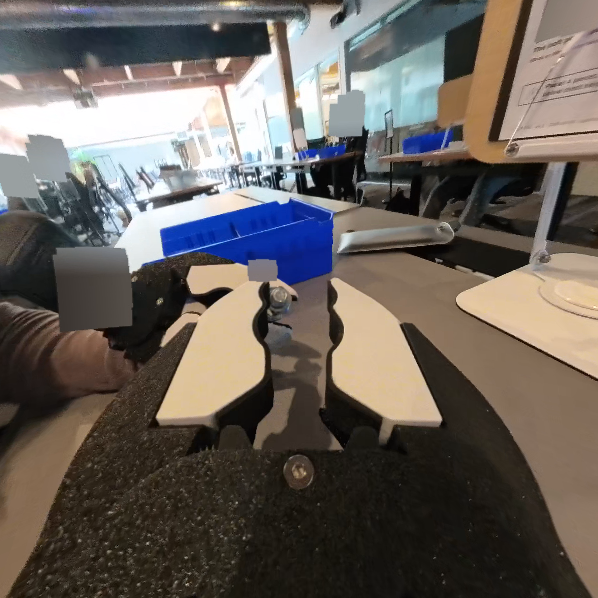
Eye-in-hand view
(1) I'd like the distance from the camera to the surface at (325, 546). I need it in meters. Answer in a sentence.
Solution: Relative to the camera, the surface at (325, 546) sits at a depth of 0.040 metres.
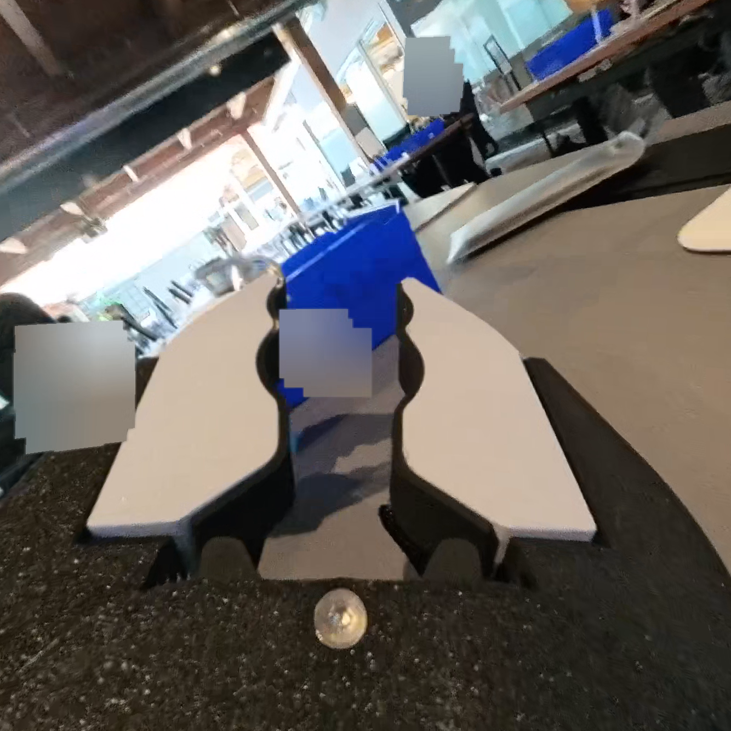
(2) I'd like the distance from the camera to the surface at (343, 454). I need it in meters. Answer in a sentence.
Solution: Relative to the camera, the surface at (343, 454) sits at a depth of 0.303 metres.
